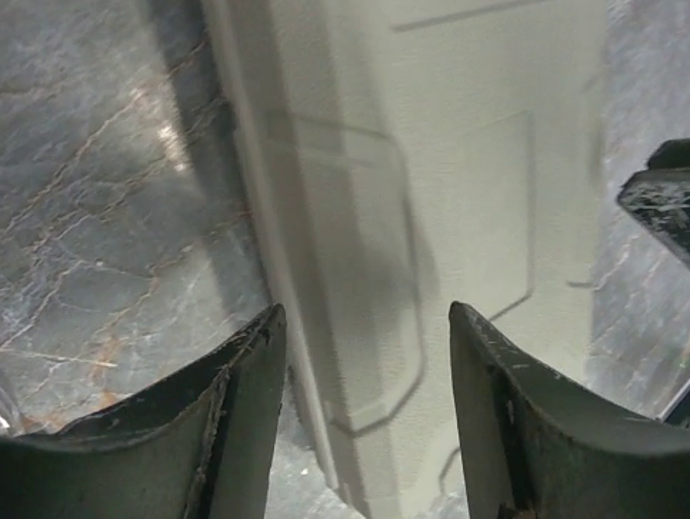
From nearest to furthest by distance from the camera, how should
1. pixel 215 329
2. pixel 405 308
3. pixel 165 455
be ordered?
pixel 165 455
pixel 405 308
pixel 215 329

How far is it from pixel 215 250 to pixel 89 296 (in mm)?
36

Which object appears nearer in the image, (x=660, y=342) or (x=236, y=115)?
(x=236, y=115)

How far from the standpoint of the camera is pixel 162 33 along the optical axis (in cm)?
14.3

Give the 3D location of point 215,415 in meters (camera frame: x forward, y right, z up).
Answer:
(0.083, -0.019, -0.023)

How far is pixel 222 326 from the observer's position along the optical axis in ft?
0.59

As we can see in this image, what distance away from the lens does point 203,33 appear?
149 mm

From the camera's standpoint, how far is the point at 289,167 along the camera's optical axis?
0.451ft

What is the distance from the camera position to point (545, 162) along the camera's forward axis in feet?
0.56

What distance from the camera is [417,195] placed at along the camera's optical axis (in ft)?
0.47

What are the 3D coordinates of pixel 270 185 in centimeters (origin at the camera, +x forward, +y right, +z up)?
(14.6, -1.9, 1.9)

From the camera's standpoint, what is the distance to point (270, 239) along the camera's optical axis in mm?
162

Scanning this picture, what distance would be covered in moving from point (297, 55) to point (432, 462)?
0.13m

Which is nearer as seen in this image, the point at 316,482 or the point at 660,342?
the point at 316,482

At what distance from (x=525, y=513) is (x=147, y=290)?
0.398 ft

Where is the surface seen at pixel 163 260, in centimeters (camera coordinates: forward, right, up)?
(16.2, -5.2, 0.0)

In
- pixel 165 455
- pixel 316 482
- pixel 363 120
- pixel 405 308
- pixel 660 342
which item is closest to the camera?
pixel 165 455

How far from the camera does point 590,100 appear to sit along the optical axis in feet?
0.58

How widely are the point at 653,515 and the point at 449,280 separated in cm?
11.7

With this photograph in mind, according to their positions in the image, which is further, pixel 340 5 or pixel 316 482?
pixel 316 482

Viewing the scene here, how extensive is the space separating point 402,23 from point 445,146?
0.110 ft

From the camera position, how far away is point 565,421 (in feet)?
0.24

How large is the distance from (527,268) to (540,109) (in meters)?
0.05
